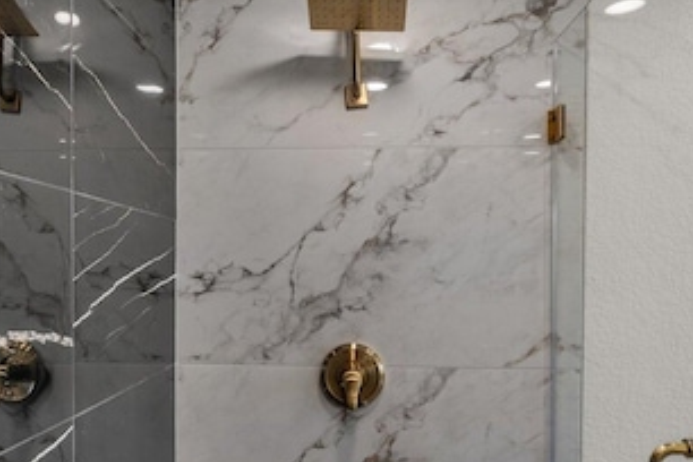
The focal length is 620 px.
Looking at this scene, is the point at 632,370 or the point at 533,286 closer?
the point at 632,370

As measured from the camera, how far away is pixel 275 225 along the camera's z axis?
1.44m

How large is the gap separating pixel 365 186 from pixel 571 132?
0.45 m

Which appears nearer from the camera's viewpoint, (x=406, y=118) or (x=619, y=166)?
(x=619, y=166)

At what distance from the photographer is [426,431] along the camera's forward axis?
1388mm

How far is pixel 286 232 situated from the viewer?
1.44 m

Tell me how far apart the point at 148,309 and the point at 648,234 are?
95 cm

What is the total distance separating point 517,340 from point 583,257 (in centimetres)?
24

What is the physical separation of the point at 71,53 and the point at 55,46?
0.15 ft

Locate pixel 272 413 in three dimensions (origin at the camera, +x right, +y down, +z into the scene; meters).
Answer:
(-0.17, 0.43, 1.41)

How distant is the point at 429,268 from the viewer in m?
1.42

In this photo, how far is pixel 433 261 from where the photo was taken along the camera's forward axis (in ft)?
4.66

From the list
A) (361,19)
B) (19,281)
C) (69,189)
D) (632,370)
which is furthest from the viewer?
(361,19)

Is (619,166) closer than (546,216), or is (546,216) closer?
(619,166)

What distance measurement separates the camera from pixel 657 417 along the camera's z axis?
1068 mm

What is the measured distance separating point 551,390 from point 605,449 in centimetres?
19

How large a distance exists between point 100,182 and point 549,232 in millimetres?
947

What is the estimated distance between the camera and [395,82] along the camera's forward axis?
1442mm

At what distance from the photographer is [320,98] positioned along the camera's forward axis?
1450mm

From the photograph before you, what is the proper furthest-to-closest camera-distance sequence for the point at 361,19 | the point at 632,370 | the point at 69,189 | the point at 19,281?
the point at 361,19
the point at 632,370
the point at 69,189
the point at 19,281

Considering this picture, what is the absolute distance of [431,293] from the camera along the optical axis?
1.41 m

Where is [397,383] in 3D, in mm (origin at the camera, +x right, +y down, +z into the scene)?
(115, 354, 1398)

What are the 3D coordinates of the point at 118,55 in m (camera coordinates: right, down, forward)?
(-0.41, -0.31, 1.13)
